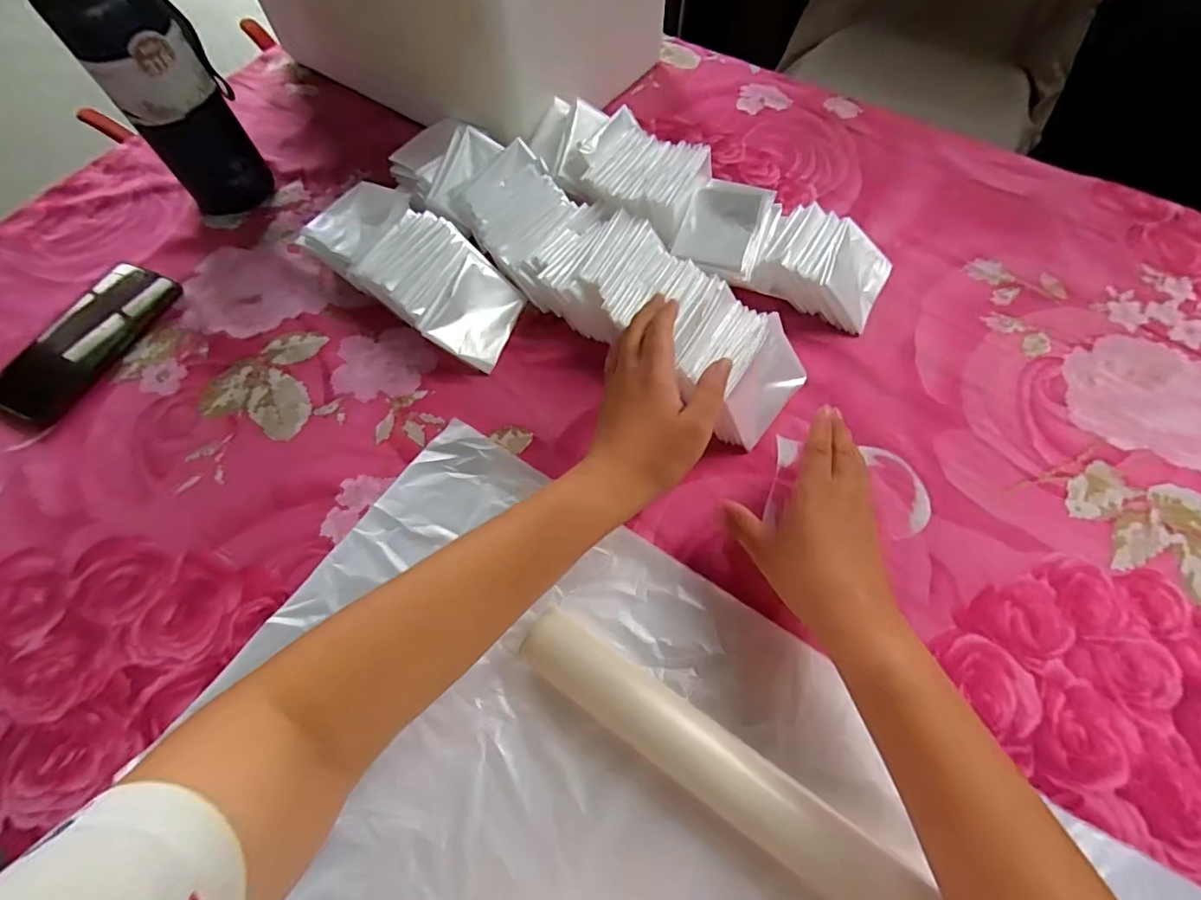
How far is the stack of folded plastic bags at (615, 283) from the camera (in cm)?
46.0
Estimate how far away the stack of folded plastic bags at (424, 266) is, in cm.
47.6
